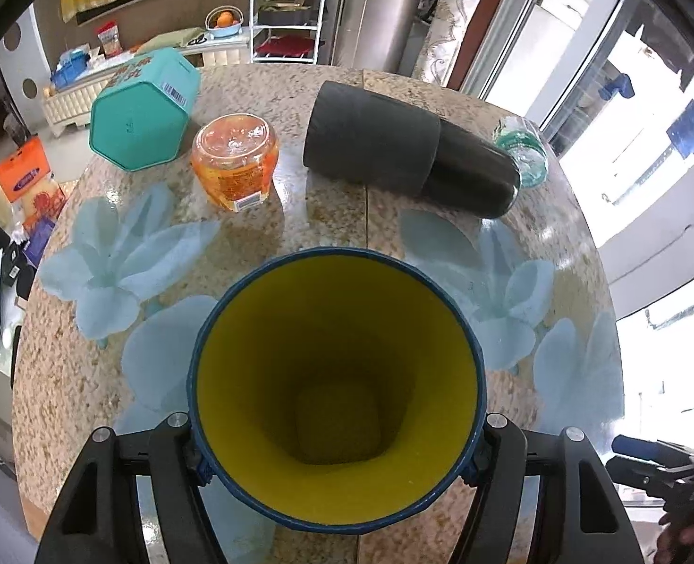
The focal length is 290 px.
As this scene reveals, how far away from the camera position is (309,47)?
1059 mm

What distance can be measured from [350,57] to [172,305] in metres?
1.399

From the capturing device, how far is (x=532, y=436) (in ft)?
0.223

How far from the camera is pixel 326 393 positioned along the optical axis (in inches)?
6.42

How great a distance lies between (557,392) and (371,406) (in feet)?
0.585

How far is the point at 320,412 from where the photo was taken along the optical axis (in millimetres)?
159

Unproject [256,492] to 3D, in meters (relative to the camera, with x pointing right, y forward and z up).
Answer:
(-0.022, 0.055, -0.052)

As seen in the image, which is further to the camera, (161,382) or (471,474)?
(161,382)

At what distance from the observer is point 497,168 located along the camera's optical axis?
0.197 m

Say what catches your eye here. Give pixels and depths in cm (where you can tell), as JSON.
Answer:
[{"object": "orange jar", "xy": [234, 161], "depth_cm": 16.9}, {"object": "teal hexagonal box", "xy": [140, 114], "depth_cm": 16.9}, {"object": "cup", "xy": [335, 389], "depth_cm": 16.4}, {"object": "black flask", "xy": [404, 147], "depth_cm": 18.6}, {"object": "round speckled table", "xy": [347, 228], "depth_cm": 22.5}, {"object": "green-banded glass bottle", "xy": [525, 150]}]

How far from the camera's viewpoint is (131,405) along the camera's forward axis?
14.5cm

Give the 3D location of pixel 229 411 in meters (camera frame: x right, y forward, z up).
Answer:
(-0.037, 0.079, -0.040)

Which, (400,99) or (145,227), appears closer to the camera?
(145,227)

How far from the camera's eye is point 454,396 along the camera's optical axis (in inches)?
3.10

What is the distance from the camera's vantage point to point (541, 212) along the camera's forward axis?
282mm

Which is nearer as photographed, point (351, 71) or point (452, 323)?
point (452, 323)

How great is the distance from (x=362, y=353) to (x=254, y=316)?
0.062 meters

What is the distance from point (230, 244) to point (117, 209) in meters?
0.132
